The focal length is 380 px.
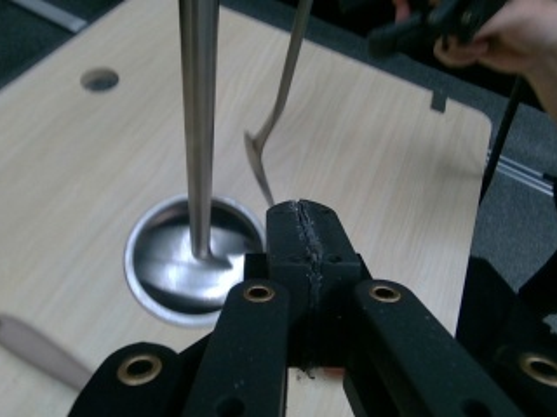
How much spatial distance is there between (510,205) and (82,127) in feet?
4.573

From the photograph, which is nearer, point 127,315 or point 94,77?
point 127,315

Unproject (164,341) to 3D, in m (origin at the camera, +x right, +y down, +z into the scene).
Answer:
(-0.104, 0.121, 0.338)

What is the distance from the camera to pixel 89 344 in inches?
12.84

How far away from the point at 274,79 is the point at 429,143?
0.778 feet

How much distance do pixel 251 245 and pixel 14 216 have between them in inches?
9.70

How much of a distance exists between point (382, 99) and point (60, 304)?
19.16 inches

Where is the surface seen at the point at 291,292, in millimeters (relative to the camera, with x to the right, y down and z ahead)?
(3, 18, 81)

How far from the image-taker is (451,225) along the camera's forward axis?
0.461m

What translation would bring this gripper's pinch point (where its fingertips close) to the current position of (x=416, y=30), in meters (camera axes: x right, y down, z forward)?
(0.097, -0.140, 0.169)

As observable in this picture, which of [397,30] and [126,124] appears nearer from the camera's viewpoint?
[397,30]

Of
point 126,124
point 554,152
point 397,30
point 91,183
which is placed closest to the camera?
point 397,30

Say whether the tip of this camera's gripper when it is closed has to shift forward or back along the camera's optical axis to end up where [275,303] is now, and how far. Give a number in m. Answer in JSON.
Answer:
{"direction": "back", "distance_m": 0.045}

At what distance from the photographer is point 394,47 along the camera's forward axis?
0.947 ft

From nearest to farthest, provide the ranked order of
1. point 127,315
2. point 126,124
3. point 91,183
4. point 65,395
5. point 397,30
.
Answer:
point 397,30 < point 65,395 < point 127,315 < point 91,183 < point 126,124

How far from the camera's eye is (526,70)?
14.21 inches

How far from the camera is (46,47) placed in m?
1.446

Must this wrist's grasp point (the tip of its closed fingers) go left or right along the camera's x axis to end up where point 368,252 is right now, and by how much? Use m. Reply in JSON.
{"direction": "right", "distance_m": 0.093}

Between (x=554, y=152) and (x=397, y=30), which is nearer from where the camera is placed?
(x=397, y=30)

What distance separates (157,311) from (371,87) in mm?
438

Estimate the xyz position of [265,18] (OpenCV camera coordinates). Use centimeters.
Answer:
(-6.0, -86.8, 171.5)

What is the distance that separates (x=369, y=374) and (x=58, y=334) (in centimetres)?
34.2

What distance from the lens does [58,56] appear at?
1.669 feet

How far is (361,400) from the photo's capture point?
2.80 inches

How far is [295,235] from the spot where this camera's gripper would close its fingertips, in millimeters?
21

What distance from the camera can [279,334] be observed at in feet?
0.198

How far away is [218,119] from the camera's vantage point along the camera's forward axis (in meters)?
0.493
